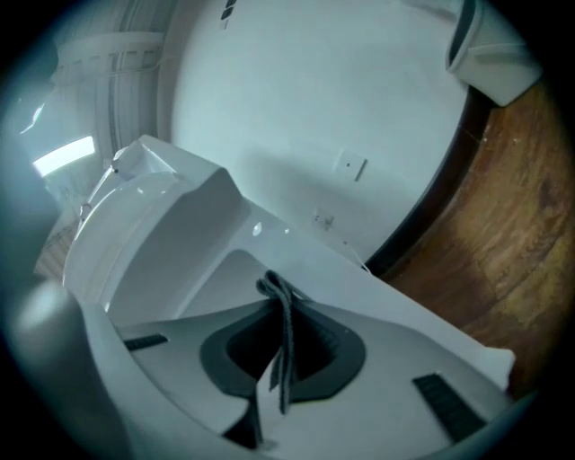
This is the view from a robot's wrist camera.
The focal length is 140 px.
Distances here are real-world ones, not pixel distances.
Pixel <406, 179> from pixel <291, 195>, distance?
47.7cm

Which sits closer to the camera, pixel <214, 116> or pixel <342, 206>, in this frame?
Pixel <342, 206>

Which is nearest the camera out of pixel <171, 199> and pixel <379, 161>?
Pixel <171, 199>

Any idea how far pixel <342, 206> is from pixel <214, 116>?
94.6cm

